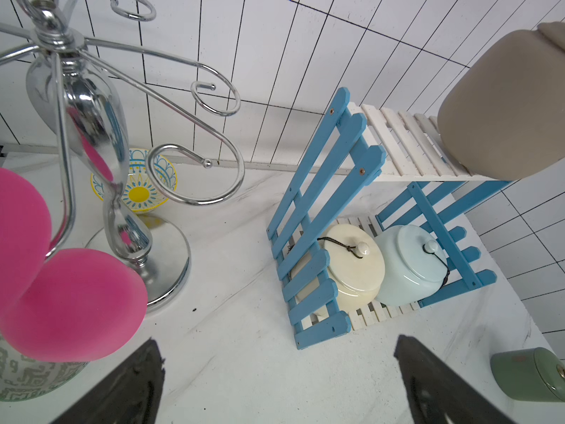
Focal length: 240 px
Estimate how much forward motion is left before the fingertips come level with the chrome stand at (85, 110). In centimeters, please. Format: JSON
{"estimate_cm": 10.2}
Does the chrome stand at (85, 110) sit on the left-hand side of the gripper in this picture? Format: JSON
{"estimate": true}
